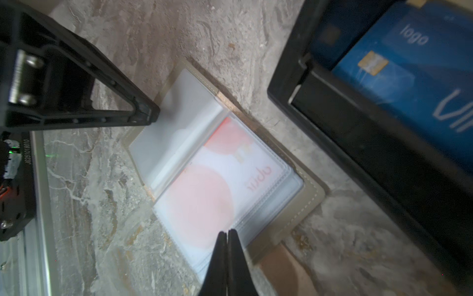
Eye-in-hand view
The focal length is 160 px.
In 'from the camera, the blue credit card at (409, 77) is on the ___ of the red circle at (205, 203)', which option is correct, right or left? Answer: right
From the camera's viewpoint, would 'go left of the blue credit card at (409, 77)' be a good hint for finding the red circle at (205, 203)? Answer: yes
Laying a cloth over one half of the frame, left or right, which half leaves the part of the black bin at (332, 114) covered? Answer: right
Suppose one were moved onto the camera's line of sight to the other, both keeping their distances. Which of the blue credit card at (409, 77) or the red circle at (205, 203) would do the blocking? Answer: the blue credit card
If the black bin at (332, 114) were shoved to the right across the picture, would it head toward the middle or the edge? Answer: the edge
Cropping away the lower part of the picture bit by bit, which of the blue credit card at (409, 77) or the red circle at (205, 203) is the last to remain? Answer: the blue credit card
